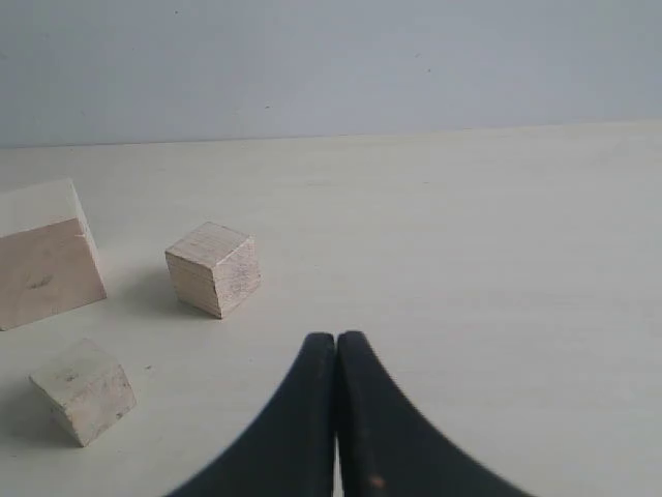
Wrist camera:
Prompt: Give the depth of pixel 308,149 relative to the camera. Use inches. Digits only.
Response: 26.0

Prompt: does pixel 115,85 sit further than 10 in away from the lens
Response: yes

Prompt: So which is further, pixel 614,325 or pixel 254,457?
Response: pixel 614,325

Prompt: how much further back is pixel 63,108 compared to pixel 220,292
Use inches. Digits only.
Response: 12.0

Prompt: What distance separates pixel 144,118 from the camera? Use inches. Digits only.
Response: 27.4

